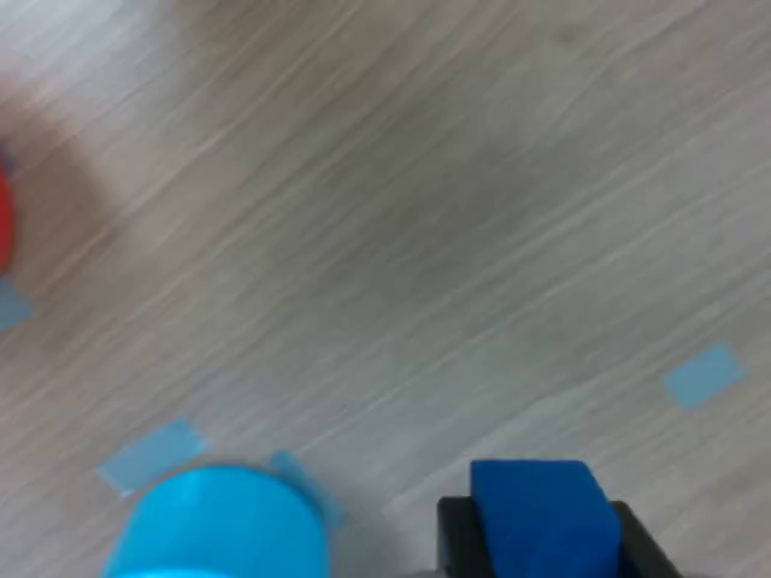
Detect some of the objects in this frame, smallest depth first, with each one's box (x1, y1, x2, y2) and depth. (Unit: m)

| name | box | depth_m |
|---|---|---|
| light blue cup | [105, 467, 329, 578] | 0.262 |
| blue tape piece | [664, 343, 746, 409] | 0.289 |
| blue tape piece | [99, 419, 206, 496] | 0.302 |
| blue tape piece | [270, 452, 347, 530] | 0.303 |

